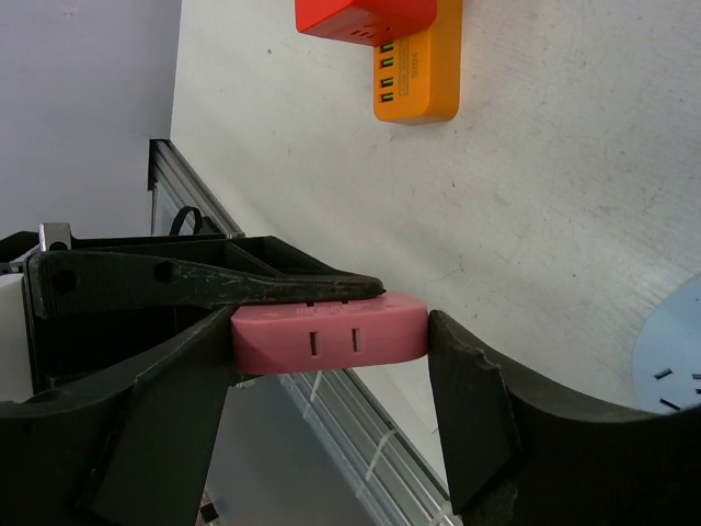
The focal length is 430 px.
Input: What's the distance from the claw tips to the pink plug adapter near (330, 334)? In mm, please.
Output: 19 millimeters.
